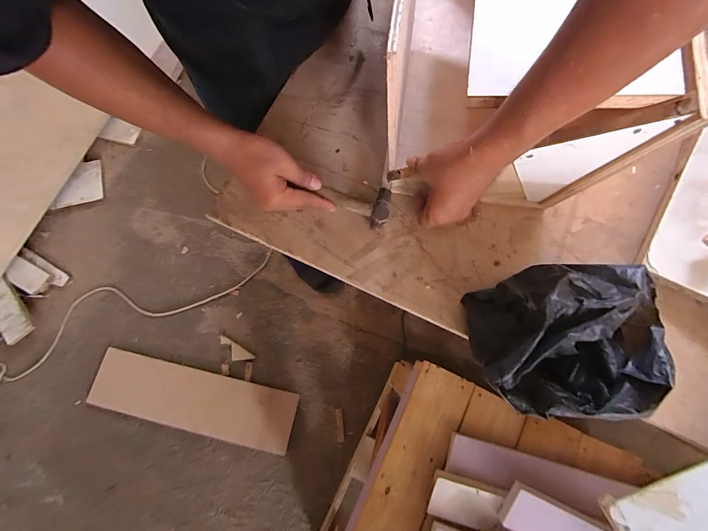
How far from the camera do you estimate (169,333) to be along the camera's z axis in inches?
45.05

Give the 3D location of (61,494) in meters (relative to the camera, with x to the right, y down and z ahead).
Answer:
(-0.947, 0.741, 1.023)

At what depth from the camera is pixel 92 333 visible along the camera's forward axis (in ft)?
3.782

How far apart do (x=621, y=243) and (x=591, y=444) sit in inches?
13.21

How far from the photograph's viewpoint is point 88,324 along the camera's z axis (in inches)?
45.60

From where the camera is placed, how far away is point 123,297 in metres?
1.208

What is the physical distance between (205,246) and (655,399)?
1333 millimetres

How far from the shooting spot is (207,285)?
3.977ft

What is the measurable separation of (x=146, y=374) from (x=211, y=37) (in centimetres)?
106.9

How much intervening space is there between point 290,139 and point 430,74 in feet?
0.812

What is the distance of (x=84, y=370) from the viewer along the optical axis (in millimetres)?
1101

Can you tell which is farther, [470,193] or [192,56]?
[192,56]

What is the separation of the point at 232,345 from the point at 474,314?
0.940 metres

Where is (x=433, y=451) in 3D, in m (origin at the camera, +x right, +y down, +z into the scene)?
(0.133, 0.312, 0.531)

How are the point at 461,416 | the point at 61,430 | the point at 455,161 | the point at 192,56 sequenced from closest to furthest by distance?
1. the point at 455,161
2. the point at 192,56
3. the point at 461,416
4. the point at 61,430

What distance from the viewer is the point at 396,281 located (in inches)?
17.47

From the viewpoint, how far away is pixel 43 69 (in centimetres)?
30.8

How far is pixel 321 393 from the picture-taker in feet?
3.576

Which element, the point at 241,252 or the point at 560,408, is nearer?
the point at 560,408

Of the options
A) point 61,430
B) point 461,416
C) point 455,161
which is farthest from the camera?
point 61,430

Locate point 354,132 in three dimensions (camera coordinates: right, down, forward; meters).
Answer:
(0.000, -0.207, 0.494)

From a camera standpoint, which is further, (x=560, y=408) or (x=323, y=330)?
(x=323, y=330)

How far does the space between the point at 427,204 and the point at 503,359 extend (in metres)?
0.199
